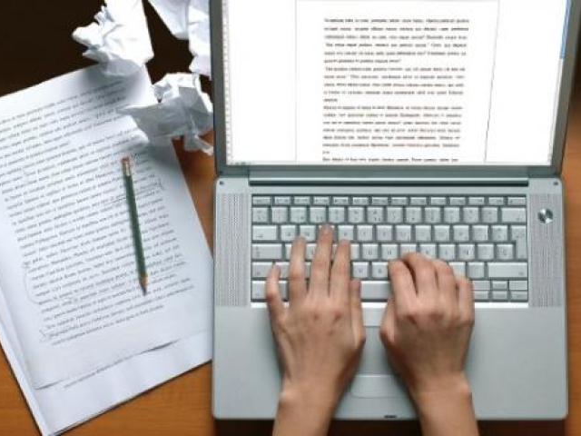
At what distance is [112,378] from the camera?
31.6 inches

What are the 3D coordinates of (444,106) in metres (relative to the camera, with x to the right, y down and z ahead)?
(0.14, -0.10, 0.75)

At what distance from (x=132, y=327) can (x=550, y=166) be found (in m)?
0.42

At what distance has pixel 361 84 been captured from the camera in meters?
0.75

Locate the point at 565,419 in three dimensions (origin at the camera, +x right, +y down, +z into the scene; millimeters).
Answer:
(259, 190, 795)

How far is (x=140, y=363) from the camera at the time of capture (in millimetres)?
805

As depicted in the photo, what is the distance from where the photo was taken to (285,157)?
78 centimetres

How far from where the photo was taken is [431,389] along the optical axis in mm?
753

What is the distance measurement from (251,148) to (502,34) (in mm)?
242

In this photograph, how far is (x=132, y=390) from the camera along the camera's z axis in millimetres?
803

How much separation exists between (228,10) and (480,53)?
222mm

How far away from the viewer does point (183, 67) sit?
2.69ft

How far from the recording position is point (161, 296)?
81 centimetres

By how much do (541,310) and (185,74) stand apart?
15.6 inches

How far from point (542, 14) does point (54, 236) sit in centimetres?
49

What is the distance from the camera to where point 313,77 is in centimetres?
75

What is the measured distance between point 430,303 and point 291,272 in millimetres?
128

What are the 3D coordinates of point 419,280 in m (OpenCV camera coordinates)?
(0.12, 0.06, 0.76)
